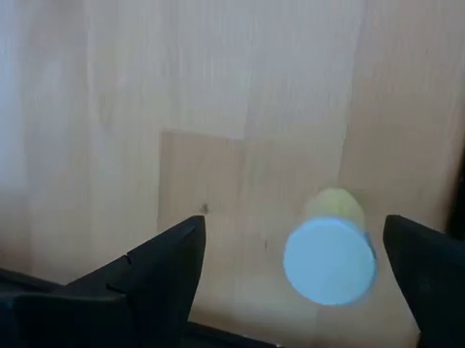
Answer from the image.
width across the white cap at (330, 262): 25 mm
